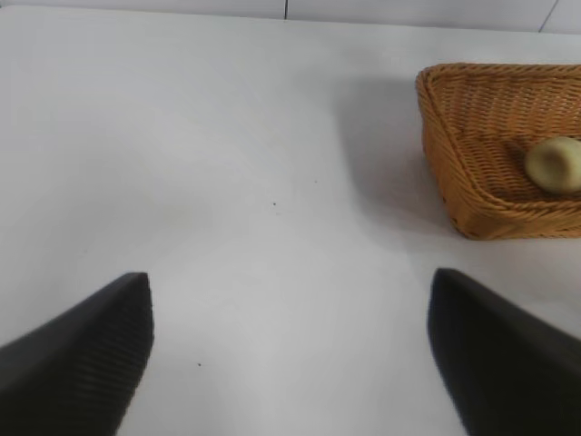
Question: How far back from the lens is point (x=566, y=349)? Tell me briefly.
Answer: 3.1 inches, roughly.

Question: Can you tell if point (x=364, y=378) is more than 20 inches away from the camera? (yes/no)
Answer: no

Question: Would you say point (x=329, y=268) lies more than 40 inches from where the camera is? (yes/no)
Answer: no

Question: Tell me how far into the scene point (x=420, y=393) sits, measured from the camera. Tell me briefly.
Answer: Around 13.8 inches.

Question: Is point (x=331, y=29) more distant from the camera than 60 inches? (yes/no)
Answer: no

